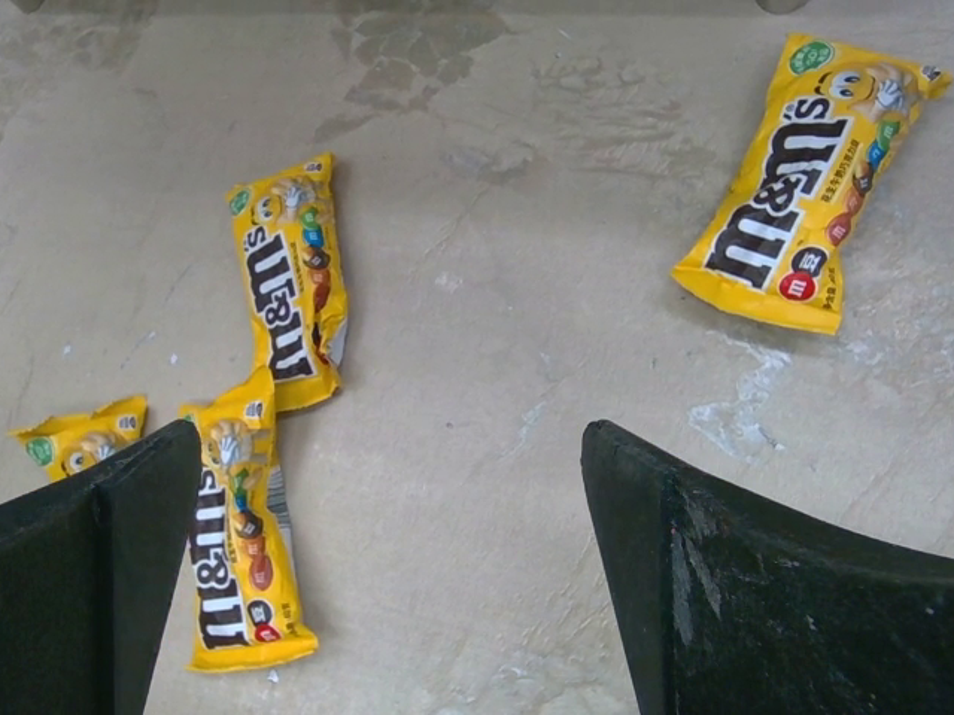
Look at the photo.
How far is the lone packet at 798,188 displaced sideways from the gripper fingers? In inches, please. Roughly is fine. 6 in right
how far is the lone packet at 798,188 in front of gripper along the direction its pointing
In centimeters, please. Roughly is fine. 13 cm
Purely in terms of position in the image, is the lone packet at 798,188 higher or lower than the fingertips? higher
